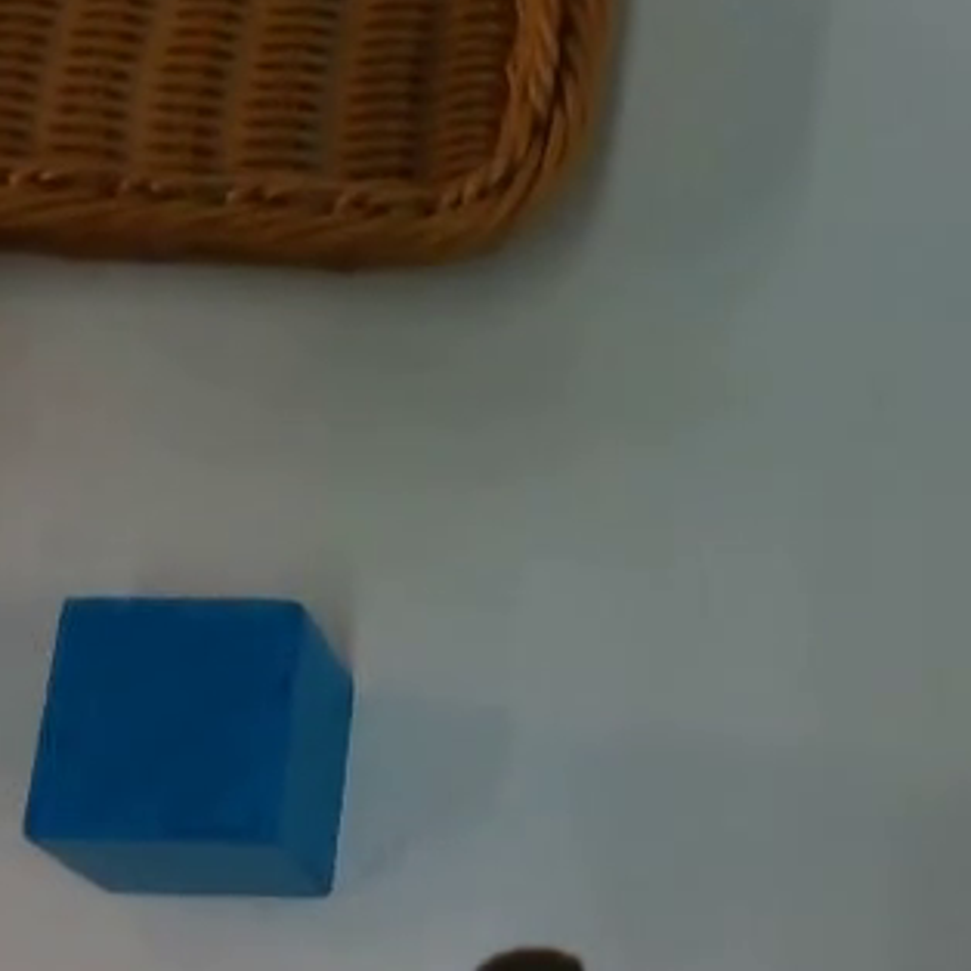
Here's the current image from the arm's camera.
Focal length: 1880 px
**Question:** Suppose a robot drags the basket located at (119, 57) a little to the left. Relative to the image, is that toward the centre or away from the centre?
**Answer:** away from the centre

**Question:** After a left-right mirror of this image, would the blue cube located at (187, 746) sit in the right or left half?
**Answer:** right

**Question:** Is the strip of image to the left of the blue cube located at (187, 746) narrower than the strip to its right?
**Answer:** yes

**Question:** Poking the basket located at (119, 57) so it moves away from the image's vertical centre line: left or right side?
**Answer:** right

